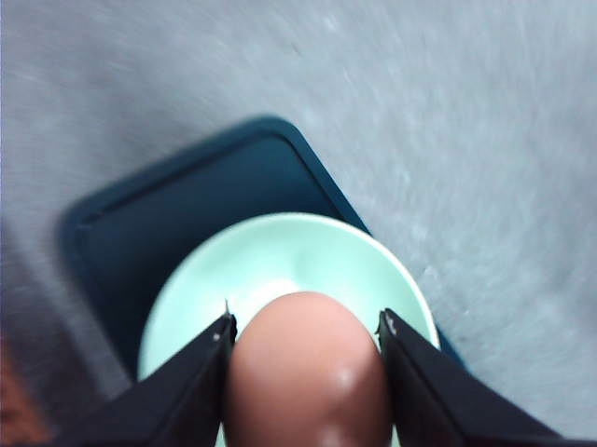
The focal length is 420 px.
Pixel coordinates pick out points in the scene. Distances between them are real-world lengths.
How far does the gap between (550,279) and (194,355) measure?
0.282 m

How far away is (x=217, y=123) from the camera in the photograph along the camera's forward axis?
29.3 centimetres

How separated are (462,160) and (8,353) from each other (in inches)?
12.32

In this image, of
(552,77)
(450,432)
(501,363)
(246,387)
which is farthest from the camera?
(552,77)

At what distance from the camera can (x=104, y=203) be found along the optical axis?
0.258 metres

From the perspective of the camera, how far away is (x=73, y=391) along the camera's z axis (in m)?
0.227

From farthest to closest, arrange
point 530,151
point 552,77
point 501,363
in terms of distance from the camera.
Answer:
point 552,77 → point 530,151 → point 501,363

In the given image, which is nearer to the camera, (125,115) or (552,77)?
(125,115)

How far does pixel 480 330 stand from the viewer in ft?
0.921

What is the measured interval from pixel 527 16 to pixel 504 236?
21.3cm

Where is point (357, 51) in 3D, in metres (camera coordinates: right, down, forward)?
(0.037, -0.134, 0.333)

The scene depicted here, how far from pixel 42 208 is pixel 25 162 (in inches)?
1.30

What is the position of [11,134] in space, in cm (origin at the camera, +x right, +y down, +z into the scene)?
(-18.8, -5.6, 26.7)

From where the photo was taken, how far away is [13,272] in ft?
0.794

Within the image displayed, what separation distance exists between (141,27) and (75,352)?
0.737 feet

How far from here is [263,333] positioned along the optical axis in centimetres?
10.8

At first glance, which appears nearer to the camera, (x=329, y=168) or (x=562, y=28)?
(x=329, y=168)

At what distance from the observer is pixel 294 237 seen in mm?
228

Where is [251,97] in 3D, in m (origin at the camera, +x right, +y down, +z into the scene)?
(-0.042, -0.090, 0.304)

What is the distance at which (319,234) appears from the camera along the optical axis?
22.8cm

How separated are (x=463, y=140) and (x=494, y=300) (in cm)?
12.1

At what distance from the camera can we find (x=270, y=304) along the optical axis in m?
0.116

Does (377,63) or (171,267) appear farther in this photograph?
(377,63)
